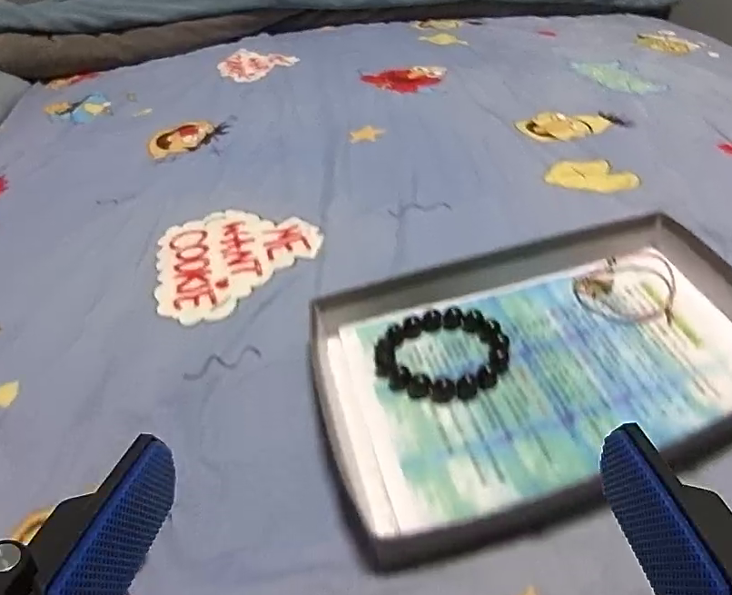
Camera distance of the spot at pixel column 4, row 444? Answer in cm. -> ~32.7cm.
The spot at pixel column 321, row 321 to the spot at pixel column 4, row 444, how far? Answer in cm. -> ~25.1cm.
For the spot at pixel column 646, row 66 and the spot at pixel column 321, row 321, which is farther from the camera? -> The spot at pixel column 646, row 66.
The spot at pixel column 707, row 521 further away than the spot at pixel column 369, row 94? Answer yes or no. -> No.
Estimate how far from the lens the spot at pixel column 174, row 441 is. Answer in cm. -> ~33.3cm.
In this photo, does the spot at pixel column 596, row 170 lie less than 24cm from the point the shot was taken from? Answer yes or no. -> No.
